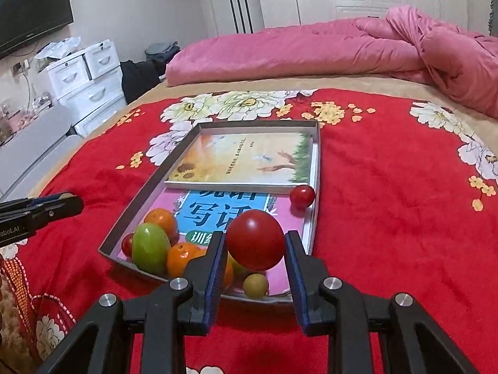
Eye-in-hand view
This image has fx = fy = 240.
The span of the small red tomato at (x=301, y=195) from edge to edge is 1.2 inches.
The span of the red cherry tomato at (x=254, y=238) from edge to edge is 1.1 inches.
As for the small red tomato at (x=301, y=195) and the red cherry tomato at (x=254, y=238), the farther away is the small red tomato.
